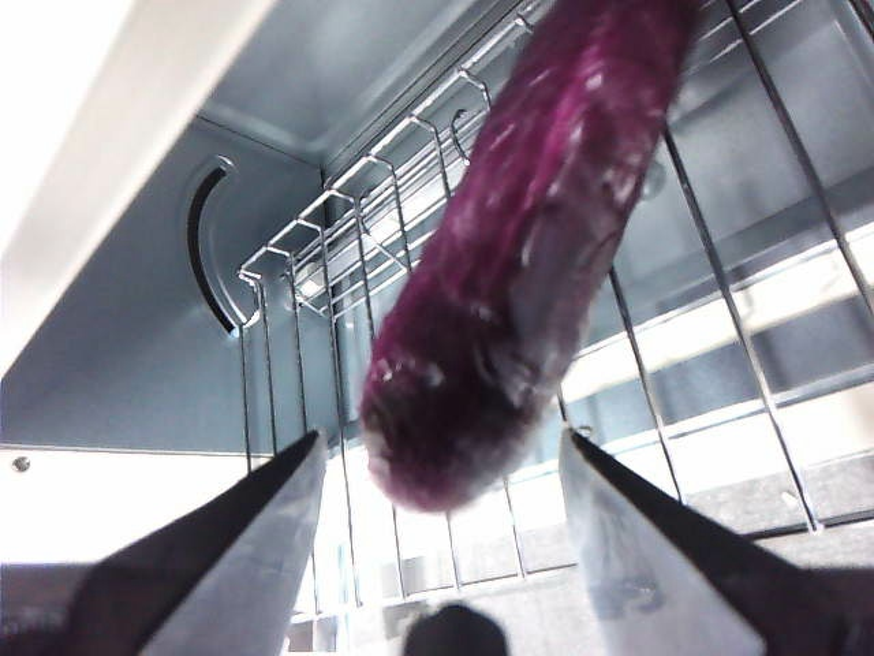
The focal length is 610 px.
Operator: For this frame, decide whether the end effector is aligned with the dark purple eggplant @ (481, 335) to within 4.2 centimeters. Write 1 for yes and 0 for no.
Robot: 1
